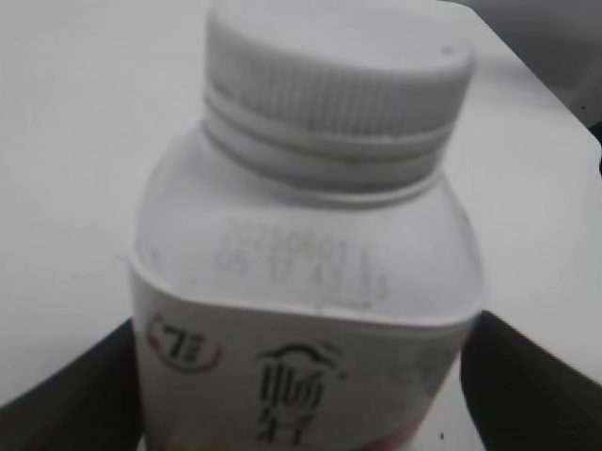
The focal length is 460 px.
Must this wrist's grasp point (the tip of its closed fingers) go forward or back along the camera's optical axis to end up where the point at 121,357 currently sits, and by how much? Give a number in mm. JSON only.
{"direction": "back", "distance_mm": 23}

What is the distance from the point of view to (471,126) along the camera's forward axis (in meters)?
0.30

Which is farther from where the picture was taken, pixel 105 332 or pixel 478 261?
pixel 478 261

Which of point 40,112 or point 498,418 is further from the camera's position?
point 40,112

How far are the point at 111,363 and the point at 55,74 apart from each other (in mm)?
267

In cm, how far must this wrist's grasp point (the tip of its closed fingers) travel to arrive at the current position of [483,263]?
11.2

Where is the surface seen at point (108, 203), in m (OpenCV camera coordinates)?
(-0.085, -0.003, 0.205)

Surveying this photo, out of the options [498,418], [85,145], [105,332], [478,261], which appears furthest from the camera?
[85,145]

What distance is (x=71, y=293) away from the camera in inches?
6.51

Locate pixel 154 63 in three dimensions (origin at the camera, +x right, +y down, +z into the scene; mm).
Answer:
(-104, -105, 332)

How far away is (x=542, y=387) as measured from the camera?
0.08m

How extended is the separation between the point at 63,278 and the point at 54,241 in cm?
2.1

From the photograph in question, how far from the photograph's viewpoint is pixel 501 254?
207mm

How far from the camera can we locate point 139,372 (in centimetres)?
10.2

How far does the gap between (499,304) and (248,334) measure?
0.14 m

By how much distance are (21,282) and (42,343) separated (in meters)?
0.03

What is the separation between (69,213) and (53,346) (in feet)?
0.22

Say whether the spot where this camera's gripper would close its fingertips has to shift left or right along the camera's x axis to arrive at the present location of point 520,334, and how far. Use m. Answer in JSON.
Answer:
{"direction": "right", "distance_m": 0.045}

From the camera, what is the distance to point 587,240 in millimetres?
222

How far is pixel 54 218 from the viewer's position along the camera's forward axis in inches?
7.65

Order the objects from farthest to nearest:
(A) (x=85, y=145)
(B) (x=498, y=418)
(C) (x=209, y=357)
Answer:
(A) (x=85, y=145) → (B) (x=498, y=418) → (C) (x=209, y=357)

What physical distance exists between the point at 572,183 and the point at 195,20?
1.082ft

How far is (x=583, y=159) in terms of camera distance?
0.29 metres

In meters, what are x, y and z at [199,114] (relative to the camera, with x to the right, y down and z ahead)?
(-0.061, -0.058, 0.279)

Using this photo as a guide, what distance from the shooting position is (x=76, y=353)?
0.15 m

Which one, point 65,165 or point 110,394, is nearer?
point 110,394

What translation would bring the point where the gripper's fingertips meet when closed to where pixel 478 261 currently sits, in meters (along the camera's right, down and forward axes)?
(0.074, -0.013, 0.081)
